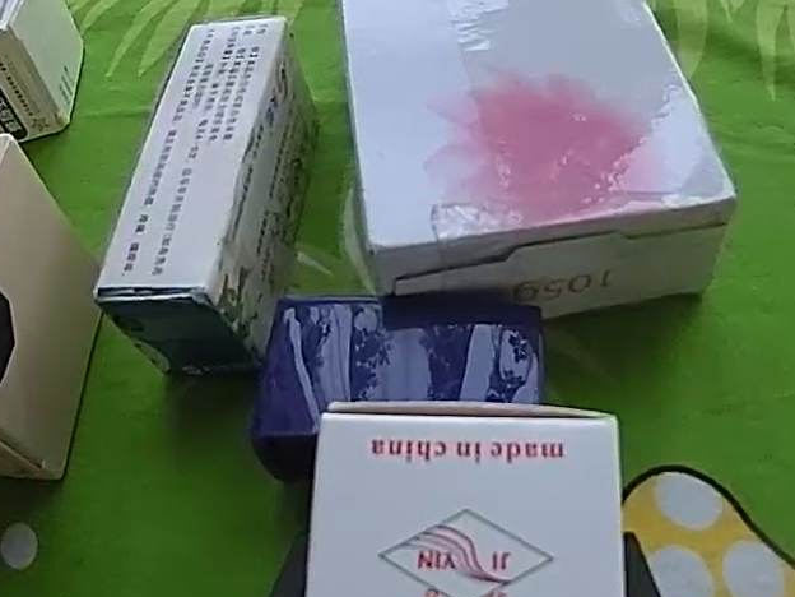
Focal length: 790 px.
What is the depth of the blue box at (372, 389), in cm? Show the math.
Physical span ≈ 4.9 cm
Opposite edges: (256, 389), (545, 389)
Apparent span = 545 - 256 = 289 px
Depth = focal length * physical span / apparent span = 790 * 4.9 / 289 = 13.4 cm
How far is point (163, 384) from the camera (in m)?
0.156
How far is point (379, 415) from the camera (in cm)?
10.4
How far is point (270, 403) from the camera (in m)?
0.128
